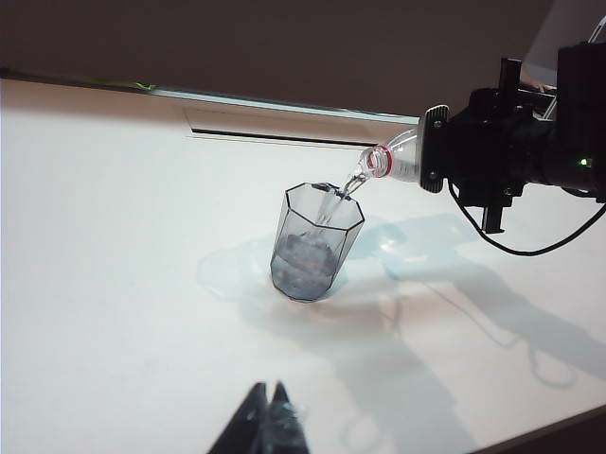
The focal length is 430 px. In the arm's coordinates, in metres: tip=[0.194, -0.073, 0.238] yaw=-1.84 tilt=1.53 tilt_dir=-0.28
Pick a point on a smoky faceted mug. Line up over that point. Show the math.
Smoky faceted mug: at (312, 248)
Spot straight below the gripper: below the image
Error right in the image ~ 0.043 m
Error up in the image ~ 0.278 m
Image right, in the arm's axes = (cos(yaw), sin(yaw)) = (cos(-1.84), sin(-1.84)) = (-0.266, -0.964)
Image up, in the arm's axes = (-sin(yaw), cos(yaw)) = (0.964, -0.266)
Move = error right * image right + error up * image up = 0.043 * (-0.266, -0.964) + 0.278 * (0.964, -0.266) = (0.257, -0.115) m
Goal = tip + move = (0.194, -0.073) + (0.257, -0.115) = (0.451, -0.188) m
Length of the move = sqrt(0.257**2 + (-0.115)**2) = 0.282 m
Lined up to begin with (within 0.02 m)? 0.282 >= 0.02, so no
